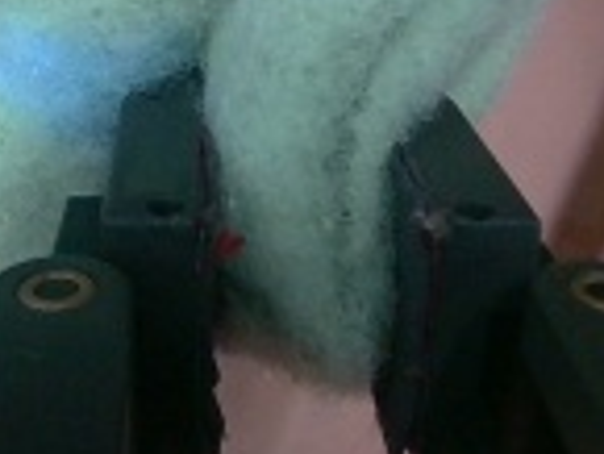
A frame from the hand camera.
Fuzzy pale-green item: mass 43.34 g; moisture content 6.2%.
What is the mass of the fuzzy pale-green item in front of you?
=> Its mass is 43.34 g.
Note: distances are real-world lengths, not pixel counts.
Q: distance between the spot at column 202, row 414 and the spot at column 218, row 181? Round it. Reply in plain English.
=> ~0.02 m
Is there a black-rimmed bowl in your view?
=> No, there isn't one.
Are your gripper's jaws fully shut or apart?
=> The jaws are apart, with fuzzy material between them.
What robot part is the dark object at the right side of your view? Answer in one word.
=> Gripper
